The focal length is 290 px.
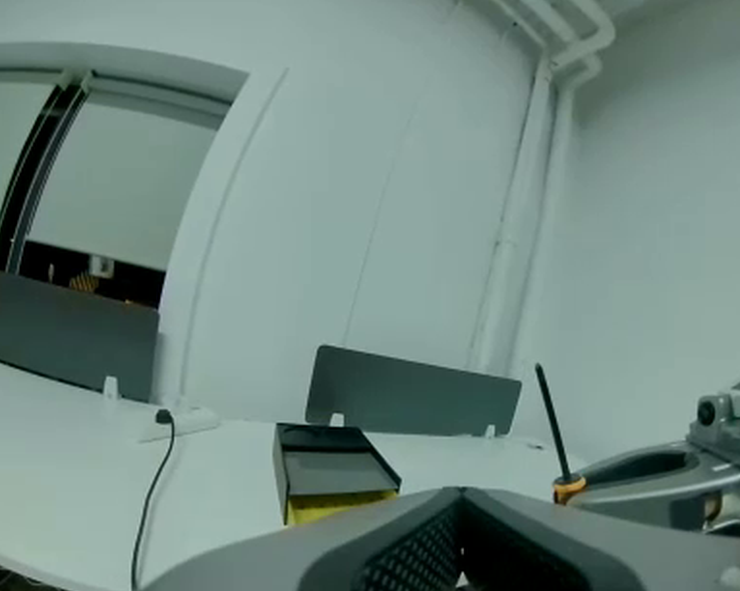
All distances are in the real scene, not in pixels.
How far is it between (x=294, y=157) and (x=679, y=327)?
4.690 feet

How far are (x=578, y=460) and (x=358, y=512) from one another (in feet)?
3.828

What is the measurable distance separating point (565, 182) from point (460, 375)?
1133 millimetres

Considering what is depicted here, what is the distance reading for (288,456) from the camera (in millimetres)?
519

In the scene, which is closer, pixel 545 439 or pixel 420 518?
pixel 420 518

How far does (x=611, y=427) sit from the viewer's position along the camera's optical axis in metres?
0.738

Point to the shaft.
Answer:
[553,423]

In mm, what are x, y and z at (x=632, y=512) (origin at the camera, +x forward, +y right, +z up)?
(82, 128, -110)

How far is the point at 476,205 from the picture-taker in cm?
115.0

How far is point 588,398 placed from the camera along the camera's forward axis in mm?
854

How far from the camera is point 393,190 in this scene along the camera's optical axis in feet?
3.449

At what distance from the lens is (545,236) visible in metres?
1.185

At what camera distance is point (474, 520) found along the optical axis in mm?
78

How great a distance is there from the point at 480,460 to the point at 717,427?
0.792m

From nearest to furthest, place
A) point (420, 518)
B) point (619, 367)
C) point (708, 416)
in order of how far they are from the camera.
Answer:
point (420, 518) → point (708, 416) → point (619, 367)

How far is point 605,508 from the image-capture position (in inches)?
3.63

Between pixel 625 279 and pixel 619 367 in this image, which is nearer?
pixel 619 367

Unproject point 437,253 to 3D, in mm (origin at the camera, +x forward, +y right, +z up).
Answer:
(1091, 248, 162)
